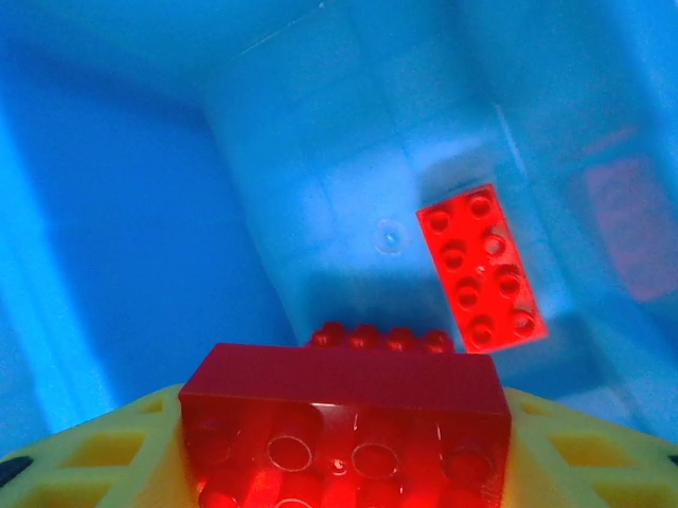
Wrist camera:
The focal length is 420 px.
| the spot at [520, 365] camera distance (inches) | 7 |
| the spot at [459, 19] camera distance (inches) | 7 |
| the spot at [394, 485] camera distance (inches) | 3 |
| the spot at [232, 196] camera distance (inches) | 8 |
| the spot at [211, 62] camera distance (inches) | 8 |
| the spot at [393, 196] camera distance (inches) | 7 |
